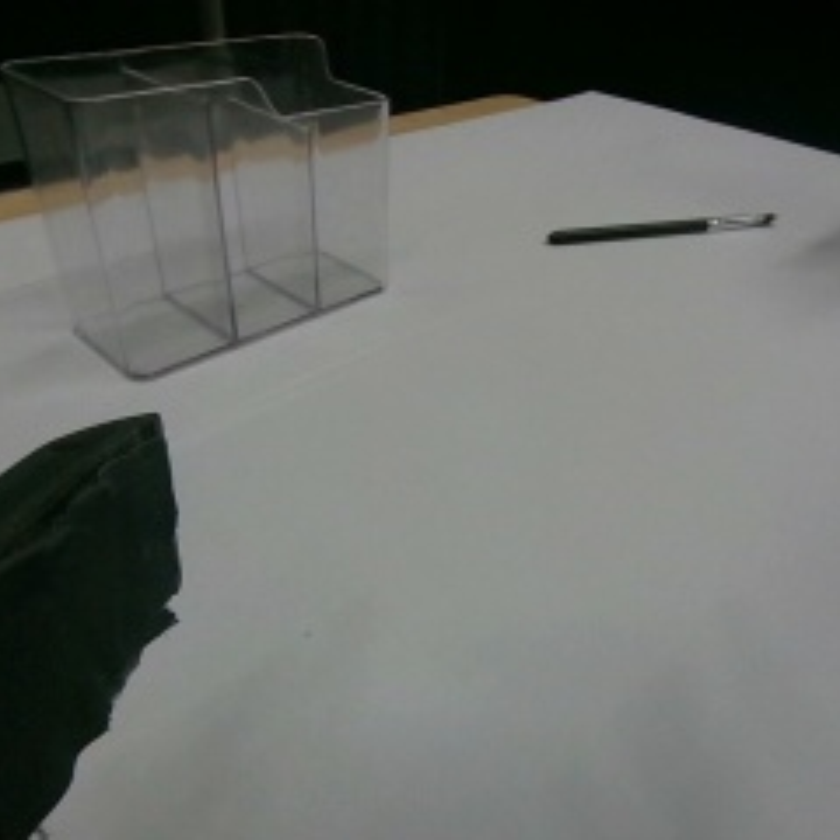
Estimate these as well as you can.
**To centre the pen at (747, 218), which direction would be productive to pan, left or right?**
right

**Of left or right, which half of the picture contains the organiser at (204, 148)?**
left

